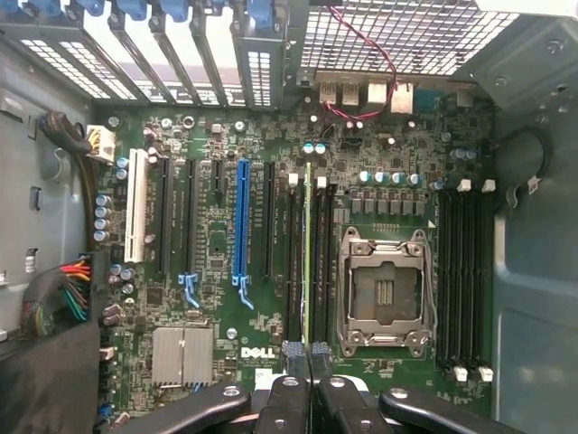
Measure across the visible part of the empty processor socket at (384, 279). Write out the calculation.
Real size ≈ 8.4 cm
Endpoints: (384, 345), (385, 239)
Apparent size = √((385 − 384)² + (345 − 239)²) = 106 px
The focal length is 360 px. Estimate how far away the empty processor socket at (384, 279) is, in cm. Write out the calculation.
Depth = focal length × real size / apparent size = 360 × 8.4 / 106 = 28.5 cm
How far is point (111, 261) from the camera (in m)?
0.277
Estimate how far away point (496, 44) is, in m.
0.212
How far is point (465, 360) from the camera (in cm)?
28.2
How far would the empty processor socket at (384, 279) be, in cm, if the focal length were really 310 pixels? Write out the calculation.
Depth = focal length × real size / apparent size = 310 × 8.4 / 106 = 24.6 cm
